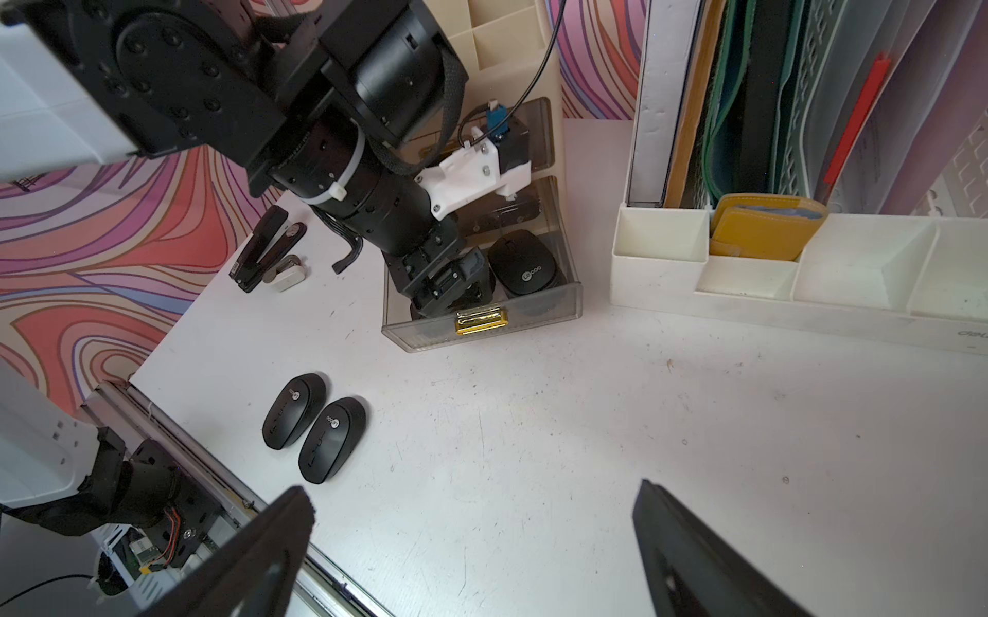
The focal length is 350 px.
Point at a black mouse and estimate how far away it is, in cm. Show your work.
Position in the image: (341, 422)
Edges: (312, 427), (350, 452)
Apparent size = √((350 - 312)² + (452 - 427)²) = 45 px
Physical size ≈ 5.8 cm
Depth = focal length · physical size / apparent size = 350 · 5.8 / 45 = 45.1 cm
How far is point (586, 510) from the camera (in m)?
0.33
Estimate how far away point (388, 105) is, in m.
0.20
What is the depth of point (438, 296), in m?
0.30
